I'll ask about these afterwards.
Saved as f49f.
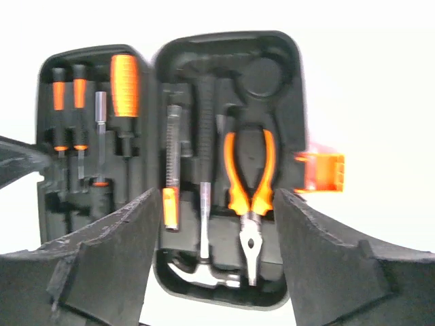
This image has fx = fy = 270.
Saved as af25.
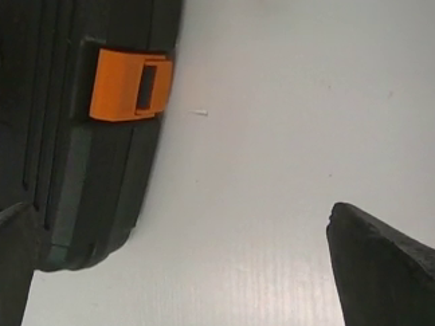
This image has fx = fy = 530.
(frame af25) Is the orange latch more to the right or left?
Left
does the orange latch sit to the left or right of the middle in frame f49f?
Right
